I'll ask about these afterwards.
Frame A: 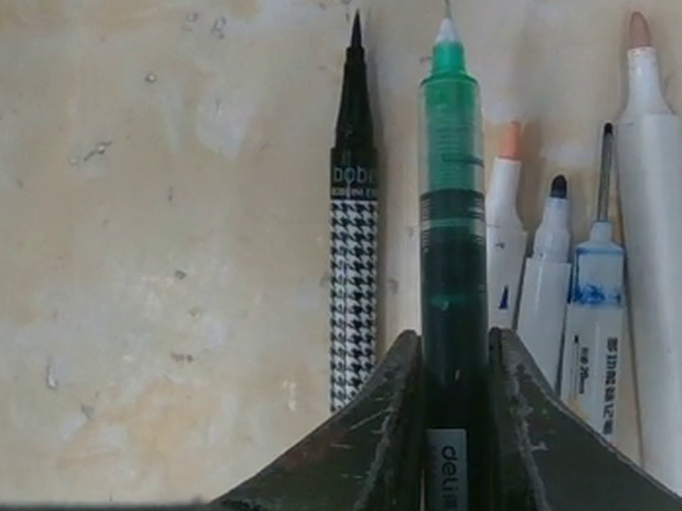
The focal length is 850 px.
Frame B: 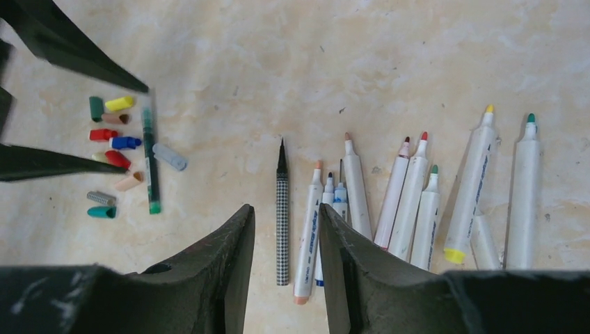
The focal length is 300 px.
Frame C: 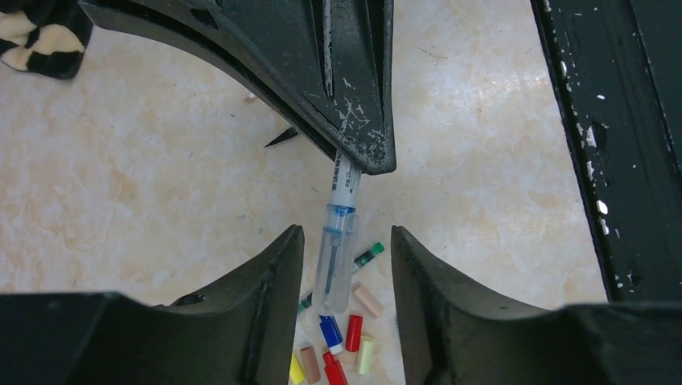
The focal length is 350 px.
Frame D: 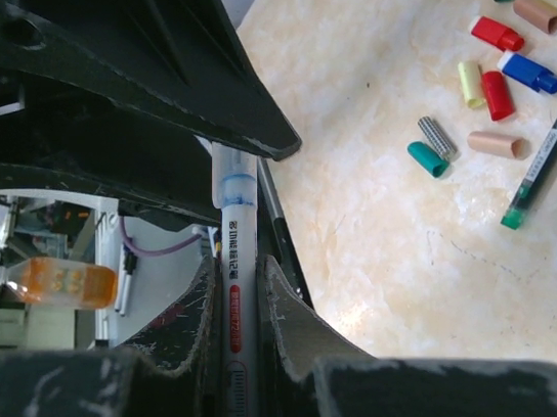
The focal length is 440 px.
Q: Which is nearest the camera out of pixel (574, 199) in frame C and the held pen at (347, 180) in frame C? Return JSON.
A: {"result": "held pen at (347, 180) in frame C"}
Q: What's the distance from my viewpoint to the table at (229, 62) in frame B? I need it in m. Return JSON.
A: {"result_m": 0.301}
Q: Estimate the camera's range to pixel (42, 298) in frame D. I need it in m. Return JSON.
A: {"result_m": 0.727}
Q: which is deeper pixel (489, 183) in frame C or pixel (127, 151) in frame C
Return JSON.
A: {"result": "pixel (127, 151) in frame C"}
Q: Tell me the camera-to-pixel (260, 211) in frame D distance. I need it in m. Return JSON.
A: {"result_m": 0.475}
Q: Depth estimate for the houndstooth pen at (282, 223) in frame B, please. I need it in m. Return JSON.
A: {"result_m": 0.245}
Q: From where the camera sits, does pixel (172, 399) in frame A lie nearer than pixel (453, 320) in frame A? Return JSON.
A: {"result": false}
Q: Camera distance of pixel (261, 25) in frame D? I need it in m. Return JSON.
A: {"result_m": 0.556}
